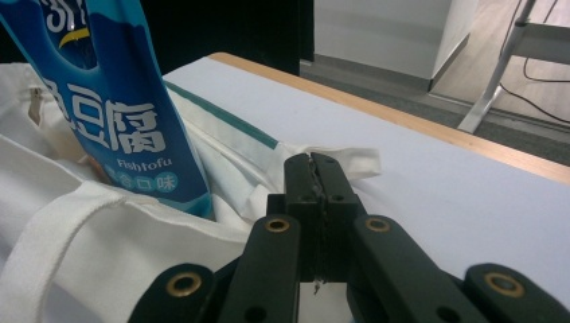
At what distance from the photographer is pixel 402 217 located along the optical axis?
0.924 feet

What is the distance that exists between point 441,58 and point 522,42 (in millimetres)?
371

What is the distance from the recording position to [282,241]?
0.216ft

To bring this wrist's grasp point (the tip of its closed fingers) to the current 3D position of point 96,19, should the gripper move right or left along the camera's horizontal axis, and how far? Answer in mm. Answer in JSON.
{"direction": "left", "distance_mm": 100}

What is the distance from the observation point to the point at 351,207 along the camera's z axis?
0.257ft

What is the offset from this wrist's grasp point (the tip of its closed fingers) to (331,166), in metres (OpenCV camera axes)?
(0.008, -0.005, -0.006)

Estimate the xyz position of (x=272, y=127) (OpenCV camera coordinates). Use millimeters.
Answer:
(-17, -47, 408)

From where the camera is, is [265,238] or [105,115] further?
[105,115]

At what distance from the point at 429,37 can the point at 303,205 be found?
1742mm

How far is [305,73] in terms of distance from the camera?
1.88 m

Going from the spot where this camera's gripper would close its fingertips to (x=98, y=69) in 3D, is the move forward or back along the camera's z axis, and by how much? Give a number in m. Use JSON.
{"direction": "forward", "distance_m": 0.044}

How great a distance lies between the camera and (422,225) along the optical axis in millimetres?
274

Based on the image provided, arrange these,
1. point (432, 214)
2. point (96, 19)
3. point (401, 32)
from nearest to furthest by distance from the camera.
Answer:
1. point (96, 19)
2. point (432, 214)
3. point (401, 32)

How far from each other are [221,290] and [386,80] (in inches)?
73.81

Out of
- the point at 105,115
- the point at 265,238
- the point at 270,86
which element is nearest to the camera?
the point at 265,238

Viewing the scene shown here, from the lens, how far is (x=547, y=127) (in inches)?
54.11

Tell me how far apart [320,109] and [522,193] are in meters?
0.25

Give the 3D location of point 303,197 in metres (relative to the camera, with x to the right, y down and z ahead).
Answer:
(0.005, 0.010, 0.082)

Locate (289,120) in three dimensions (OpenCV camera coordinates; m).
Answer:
(0.007, -0.058, 0.414)

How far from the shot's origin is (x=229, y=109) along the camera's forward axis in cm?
45.0

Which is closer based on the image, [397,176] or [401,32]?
[397,176]

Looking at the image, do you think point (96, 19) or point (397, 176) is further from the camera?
point (397, 176)

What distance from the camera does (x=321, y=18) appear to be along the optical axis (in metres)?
1.82

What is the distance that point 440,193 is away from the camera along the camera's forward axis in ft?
0.98

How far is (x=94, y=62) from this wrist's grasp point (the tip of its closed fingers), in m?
0.13

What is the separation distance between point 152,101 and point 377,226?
14.7 cm

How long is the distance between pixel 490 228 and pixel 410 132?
0.15 m
